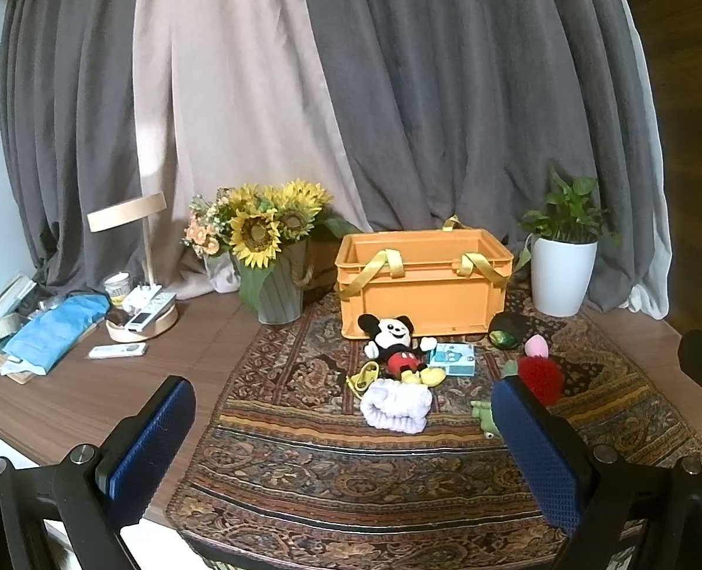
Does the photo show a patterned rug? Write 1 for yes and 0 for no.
1

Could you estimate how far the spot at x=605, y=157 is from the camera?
532 mm

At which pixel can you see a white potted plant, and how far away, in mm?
x=564, y=259, 573 mm

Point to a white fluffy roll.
x=397, y=408

